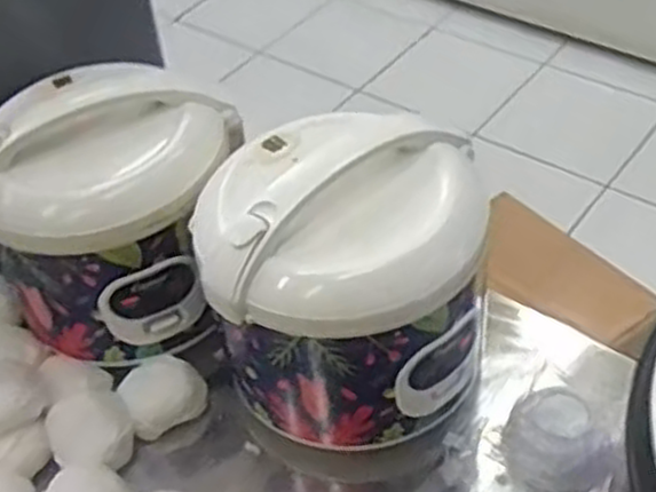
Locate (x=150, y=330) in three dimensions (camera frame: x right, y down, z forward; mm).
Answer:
(-172, 81, 857)

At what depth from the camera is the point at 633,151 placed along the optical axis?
7.710ft

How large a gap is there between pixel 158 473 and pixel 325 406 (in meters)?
0.22

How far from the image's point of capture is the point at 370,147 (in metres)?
0.76

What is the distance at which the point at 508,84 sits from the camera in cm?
263.2

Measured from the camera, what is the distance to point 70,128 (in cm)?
80.6

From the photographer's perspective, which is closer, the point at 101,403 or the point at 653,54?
the point at 101,403

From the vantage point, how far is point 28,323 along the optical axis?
2.945 feet

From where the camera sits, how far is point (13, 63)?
935mm

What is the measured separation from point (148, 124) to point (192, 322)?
0.649 ft

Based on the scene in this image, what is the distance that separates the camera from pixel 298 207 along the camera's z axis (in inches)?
27.59

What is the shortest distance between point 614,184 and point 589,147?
203mm

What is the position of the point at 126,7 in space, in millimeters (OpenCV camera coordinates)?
(-231, -274, 1017)

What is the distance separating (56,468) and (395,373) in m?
0.33

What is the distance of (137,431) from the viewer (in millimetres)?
837

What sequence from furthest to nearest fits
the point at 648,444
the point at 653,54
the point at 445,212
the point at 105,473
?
the point at 653,54
the point at 105,473
the point at 445,212
the point at 648,444

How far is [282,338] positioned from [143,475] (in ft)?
0.81

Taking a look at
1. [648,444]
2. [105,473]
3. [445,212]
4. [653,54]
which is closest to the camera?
[648,444]

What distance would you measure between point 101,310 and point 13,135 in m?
0.18

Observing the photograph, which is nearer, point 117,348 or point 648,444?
point 648,444

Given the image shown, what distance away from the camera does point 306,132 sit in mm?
800

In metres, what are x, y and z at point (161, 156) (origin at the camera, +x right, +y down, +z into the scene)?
(-0.150, -0.081, 0.802)

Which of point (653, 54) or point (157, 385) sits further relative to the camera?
point (653, 54)
